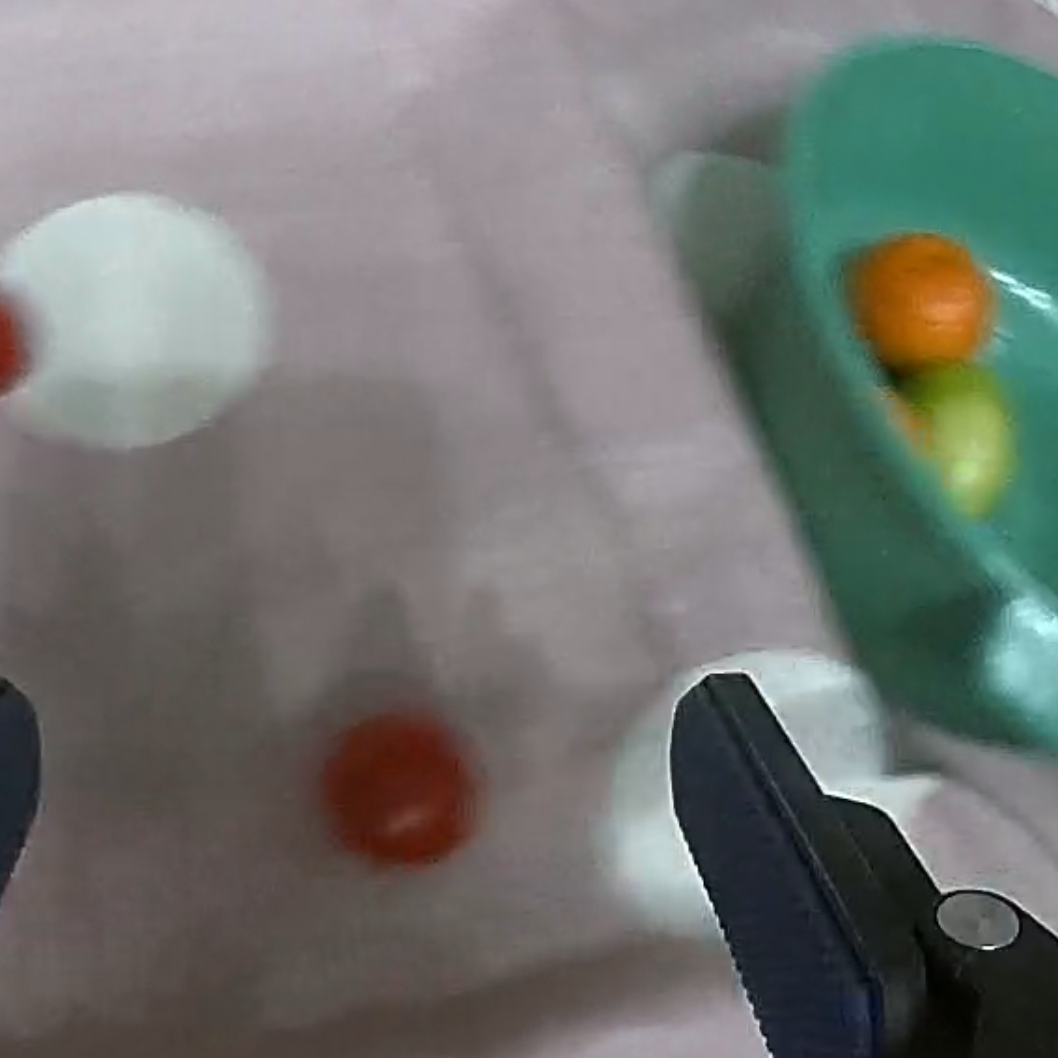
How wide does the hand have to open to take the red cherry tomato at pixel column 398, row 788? Roughly 1.1 inches.
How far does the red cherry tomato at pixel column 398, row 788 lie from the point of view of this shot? Roughly 7.9 inches.
